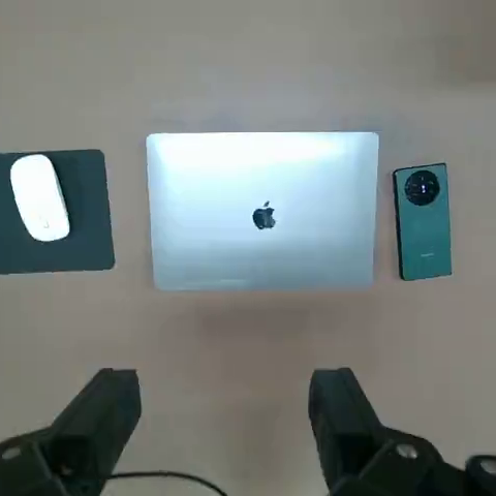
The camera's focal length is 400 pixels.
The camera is 55 centimetres above the tabletop.
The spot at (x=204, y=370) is 0 centimetres above the tabletop.
